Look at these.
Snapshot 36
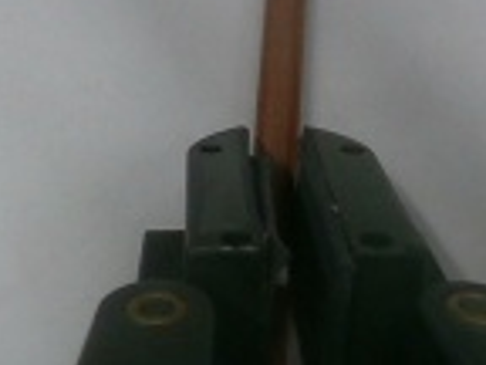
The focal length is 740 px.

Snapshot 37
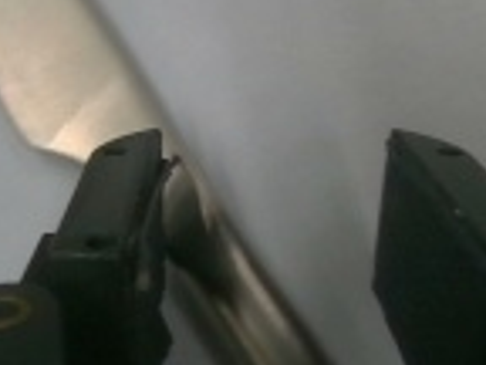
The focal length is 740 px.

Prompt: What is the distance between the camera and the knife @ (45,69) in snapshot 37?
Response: 125 millimetres.

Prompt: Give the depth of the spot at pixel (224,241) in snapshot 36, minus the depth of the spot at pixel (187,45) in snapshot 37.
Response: -49 millimetres.

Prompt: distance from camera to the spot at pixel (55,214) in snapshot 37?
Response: 120 millimetres.

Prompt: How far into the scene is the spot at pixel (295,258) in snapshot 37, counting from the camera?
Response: 116 millimetres.

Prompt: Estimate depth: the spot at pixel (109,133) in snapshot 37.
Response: 122 millimetres.

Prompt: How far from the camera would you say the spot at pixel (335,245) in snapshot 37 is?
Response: 116 millimetres.

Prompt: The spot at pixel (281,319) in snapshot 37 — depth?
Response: 113 millimetres.

